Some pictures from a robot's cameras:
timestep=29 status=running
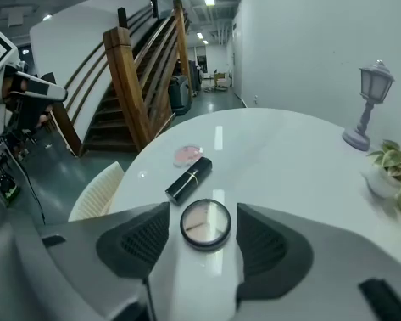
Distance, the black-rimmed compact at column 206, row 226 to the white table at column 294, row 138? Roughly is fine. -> 24 centimetres
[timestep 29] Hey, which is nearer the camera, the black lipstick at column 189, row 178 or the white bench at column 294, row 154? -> The black lipstick
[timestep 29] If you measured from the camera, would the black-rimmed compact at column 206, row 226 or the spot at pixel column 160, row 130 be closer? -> The black-rimmed compact at column 206, row 226
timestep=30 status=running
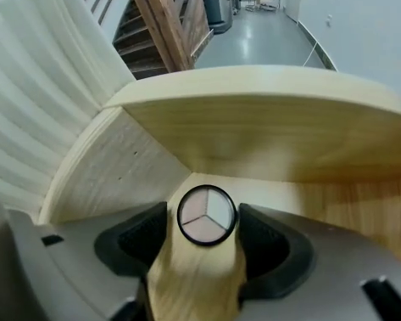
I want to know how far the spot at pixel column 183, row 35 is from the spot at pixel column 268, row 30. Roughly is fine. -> 161 centimetres
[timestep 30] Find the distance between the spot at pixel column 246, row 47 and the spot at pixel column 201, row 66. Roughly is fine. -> 59 centimetres
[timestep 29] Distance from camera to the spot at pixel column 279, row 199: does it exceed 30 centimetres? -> No
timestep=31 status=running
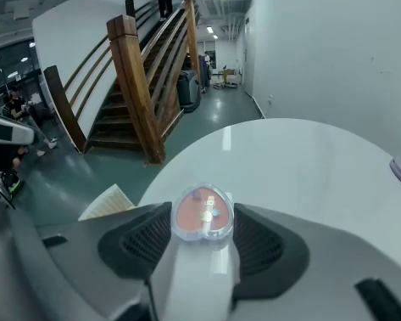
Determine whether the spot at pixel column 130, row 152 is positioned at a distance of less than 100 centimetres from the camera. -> No
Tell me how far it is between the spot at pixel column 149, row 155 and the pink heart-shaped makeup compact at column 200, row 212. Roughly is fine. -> 127 centimetres
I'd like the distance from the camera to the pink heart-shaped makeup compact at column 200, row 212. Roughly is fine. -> 10 centimetres
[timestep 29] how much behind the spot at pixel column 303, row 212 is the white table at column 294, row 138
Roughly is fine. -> 11 centimetres
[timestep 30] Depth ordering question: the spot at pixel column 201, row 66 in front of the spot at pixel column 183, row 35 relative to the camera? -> No
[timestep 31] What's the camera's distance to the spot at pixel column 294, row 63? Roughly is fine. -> 69 centimetres
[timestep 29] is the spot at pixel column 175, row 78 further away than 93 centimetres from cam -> Yes
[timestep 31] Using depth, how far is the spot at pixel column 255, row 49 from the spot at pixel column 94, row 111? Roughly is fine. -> 305 centimetres
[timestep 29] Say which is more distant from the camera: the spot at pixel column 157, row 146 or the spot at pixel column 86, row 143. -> The spot at pixel column 86, row 143
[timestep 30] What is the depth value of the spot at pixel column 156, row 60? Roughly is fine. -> 106 centimetres
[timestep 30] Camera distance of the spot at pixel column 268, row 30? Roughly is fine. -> 116 centimetres
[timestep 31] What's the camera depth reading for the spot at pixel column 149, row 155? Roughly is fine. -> 126 centimetres
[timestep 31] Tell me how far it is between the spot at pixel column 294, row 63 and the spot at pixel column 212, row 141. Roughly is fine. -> 111 centimetres
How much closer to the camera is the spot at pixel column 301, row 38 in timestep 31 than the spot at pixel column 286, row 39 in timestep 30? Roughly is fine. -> 50 centimetres
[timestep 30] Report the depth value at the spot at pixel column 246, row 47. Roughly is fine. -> 104 centimetres
